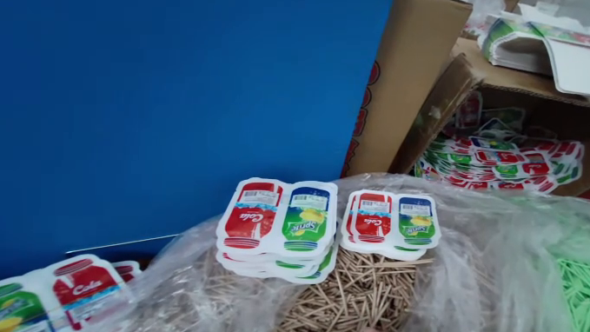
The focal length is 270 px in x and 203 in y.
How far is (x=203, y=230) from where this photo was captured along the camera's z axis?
388mm

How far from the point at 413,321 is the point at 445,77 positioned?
54.9 cm

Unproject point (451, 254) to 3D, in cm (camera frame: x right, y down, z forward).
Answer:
(19.7, 14.8, 30.2)

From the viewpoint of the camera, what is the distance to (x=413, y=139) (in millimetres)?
580

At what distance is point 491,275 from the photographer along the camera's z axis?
28.1 cm

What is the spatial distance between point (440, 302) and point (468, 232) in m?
0.146

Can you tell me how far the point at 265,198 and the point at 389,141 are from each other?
256 mm

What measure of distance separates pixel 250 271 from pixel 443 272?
0.232 meters

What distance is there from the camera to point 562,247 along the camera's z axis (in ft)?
1.038

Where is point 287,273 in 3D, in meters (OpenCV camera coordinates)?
(-0.009, 0.175, 0.326)

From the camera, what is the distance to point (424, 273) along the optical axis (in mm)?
304

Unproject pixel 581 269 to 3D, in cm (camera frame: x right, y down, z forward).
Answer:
(42.1, 20.0, 30.6)

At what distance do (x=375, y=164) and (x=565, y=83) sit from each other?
0.327 metres

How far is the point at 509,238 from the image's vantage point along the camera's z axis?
0.297 metres

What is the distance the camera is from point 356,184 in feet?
1.489

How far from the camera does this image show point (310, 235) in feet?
1.019

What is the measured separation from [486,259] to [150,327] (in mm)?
391

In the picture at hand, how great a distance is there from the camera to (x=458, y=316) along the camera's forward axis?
24.4cm
